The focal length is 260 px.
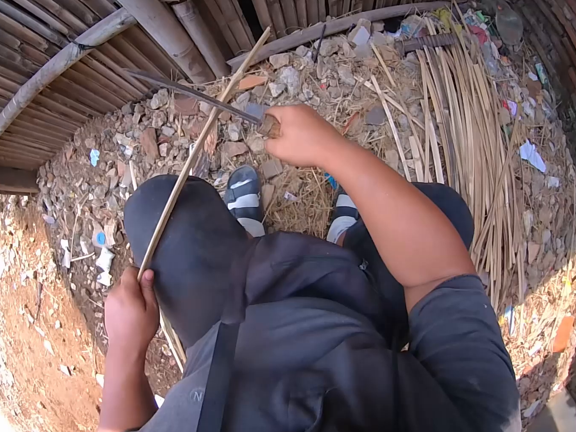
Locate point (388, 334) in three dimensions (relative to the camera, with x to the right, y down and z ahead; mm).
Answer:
(163, 185, 362)

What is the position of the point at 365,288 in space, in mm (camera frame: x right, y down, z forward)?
(117, 107, 367)

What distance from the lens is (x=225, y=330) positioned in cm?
25.6

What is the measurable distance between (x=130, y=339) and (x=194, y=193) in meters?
0.242

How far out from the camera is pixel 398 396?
173mm

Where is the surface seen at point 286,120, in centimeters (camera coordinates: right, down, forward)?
(-0.1, -13.0, 34.1)

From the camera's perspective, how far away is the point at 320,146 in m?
0.329

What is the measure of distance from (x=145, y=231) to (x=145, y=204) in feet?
0.132

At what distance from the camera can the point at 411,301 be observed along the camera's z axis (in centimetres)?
30.1

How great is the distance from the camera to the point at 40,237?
0.803 meters

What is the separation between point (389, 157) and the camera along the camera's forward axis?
0.743 metres

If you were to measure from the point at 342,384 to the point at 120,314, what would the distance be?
28.4 cm

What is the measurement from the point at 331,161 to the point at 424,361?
0.262 meters

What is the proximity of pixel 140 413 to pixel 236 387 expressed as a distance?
0.185 metres

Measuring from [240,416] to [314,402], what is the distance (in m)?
0.067

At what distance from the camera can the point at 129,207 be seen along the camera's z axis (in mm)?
361

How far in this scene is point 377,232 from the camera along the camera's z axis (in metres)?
0.328

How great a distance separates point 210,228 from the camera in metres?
0.391
